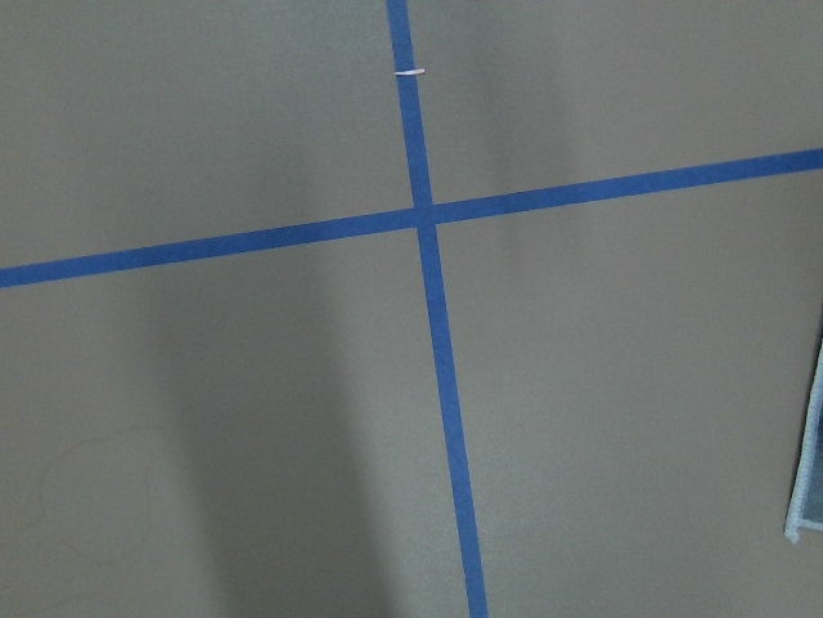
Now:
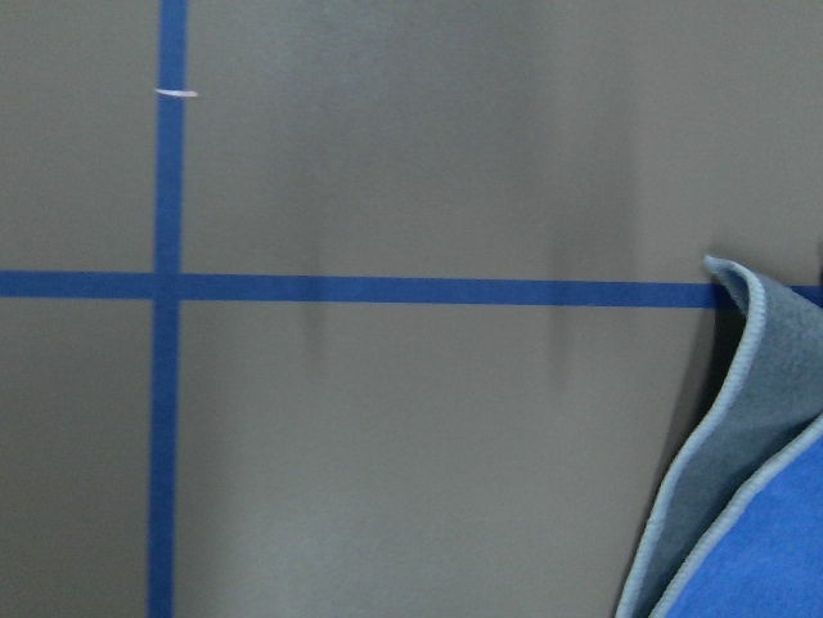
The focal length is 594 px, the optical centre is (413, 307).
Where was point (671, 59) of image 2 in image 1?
out of view
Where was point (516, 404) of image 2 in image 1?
[739, 247]
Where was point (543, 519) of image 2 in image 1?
[773, 331]
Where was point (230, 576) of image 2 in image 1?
[547, 399]
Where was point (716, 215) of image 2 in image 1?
out of view
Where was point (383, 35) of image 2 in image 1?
out of view
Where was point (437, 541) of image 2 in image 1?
[693, 357]
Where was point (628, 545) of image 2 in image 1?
out of view
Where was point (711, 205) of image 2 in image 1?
out of view
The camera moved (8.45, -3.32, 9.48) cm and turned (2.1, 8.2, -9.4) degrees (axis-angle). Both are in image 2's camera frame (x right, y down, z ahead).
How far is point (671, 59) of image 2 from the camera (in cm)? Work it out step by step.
In image 1: out of view, so can't triangulate
Depth ≈ 23.3 cm
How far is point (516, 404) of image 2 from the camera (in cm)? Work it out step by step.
In image 1: (739, 247)
Lens distortion: small
Corrected for the turn = (739, 247) rotated by (-2.1, -8.2, 9.4) degrees = (639, 316)
Disparity in x = 639 - 516 = 123 px
Pixels from centre = 639 - 413 = 226 px
Depth = (focal length · move right - pixels from centre · move ahead) / disparity = (594 · 8.45 - 226 · 9.48) / 123 = (5019.3 - 2142.48) / 123 = 2876.82 / 123 = 23.4 cm
